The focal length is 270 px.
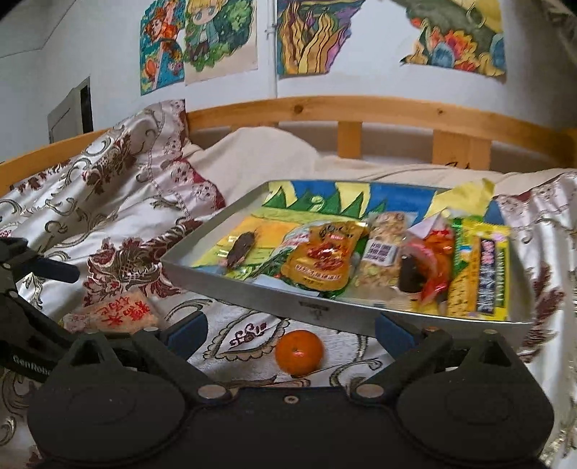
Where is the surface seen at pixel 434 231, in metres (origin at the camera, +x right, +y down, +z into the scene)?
(0.129, -0.016, 0.221)

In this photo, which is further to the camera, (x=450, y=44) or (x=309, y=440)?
(x=450, y=44)

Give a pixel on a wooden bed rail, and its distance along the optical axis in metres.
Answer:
[360, 108], 0.455 metres

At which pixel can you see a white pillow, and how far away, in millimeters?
[260, 152], 500 millimeters

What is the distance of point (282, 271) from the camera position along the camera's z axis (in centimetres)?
23.5

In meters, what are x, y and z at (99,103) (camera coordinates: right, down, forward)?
(-0.889, -0.671, 0.869)

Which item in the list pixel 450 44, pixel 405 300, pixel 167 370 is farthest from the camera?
pixel 450 44

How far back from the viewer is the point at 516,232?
0.828 ft

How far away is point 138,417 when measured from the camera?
0.133ft

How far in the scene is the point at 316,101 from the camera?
0.486 metres

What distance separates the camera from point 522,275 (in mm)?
160

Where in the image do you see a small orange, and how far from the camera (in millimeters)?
(299, 352), 172 millimeters

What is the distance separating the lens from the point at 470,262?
18.2 centimetres

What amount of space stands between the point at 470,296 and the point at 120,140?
0.572m

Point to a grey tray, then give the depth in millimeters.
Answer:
(288, 307), 214 millimeters

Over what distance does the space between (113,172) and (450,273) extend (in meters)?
0.537

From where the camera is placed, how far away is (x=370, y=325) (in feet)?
0.608

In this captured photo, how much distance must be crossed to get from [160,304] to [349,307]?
0.192 meters

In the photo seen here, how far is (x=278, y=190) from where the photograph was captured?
1.476 ft

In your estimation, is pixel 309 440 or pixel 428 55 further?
pixel 428 55

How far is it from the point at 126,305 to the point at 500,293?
0.323m
